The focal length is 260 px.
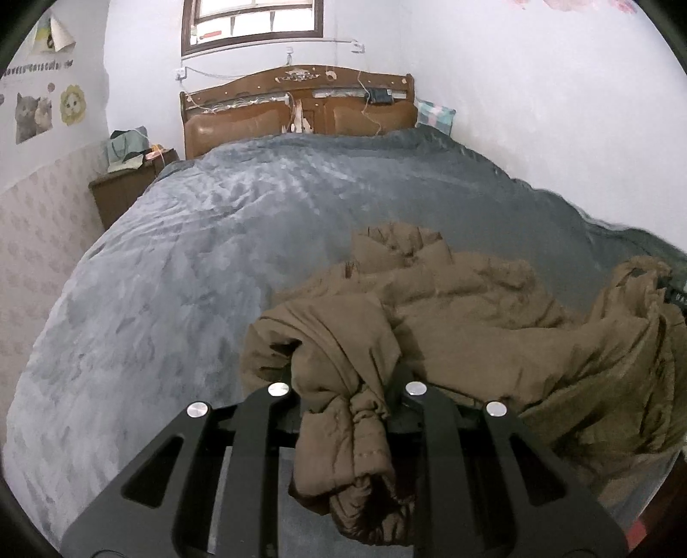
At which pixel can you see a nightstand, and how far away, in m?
(125, 188), 1.221 m

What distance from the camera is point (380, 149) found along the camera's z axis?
4.549 ft

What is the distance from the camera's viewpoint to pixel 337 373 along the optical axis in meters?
0.083

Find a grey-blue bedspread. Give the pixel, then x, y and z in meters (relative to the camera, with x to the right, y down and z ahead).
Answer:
(193, 240), at (-0.365, -0.091, 0.566)

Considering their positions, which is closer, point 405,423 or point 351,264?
point 405,423

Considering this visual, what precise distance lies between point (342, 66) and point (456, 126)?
3.170 ft

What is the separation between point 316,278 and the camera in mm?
427

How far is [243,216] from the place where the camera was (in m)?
0.680

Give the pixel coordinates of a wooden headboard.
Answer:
[299,107]

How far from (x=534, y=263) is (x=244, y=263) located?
2.172ft

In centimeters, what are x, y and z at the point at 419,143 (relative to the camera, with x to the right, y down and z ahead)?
(48.2, -85.5, 147.6)

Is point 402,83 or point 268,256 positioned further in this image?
point 402,83

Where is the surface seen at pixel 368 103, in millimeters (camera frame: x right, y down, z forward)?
(181, -1283, 1632)

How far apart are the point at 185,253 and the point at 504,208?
96.2cm

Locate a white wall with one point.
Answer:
(558, 128)

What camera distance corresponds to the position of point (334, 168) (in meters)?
1.069

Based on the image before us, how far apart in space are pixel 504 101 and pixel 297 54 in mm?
1441

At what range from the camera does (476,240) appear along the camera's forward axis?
0.601 meters

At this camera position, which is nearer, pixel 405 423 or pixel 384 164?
pixel 405 423

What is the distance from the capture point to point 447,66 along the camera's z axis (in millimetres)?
1250

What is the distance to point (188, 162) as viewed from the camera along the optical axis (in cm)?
130.0

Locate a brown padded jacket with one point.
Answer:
[472,308]
